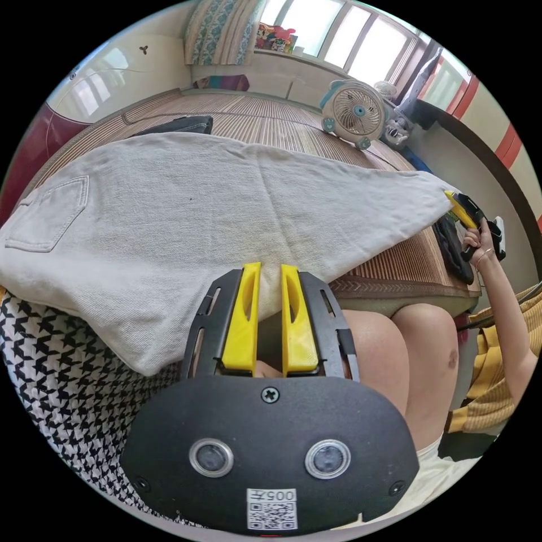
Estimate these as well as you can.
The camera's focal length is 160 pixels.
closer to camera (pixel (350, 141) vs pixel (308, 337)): pixel (308, 337)
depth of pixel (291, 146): 35.7 centimeters
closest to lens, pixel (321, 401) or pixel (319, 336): pixel (321, 401)
